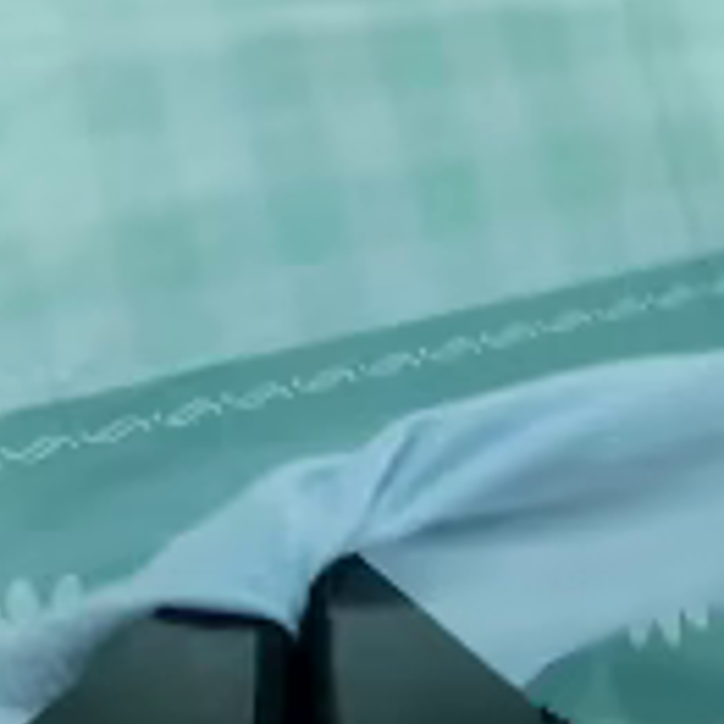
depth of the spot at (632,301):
699 mm
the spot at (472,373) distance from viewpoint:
656 mm
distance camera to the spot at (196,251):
614 mm
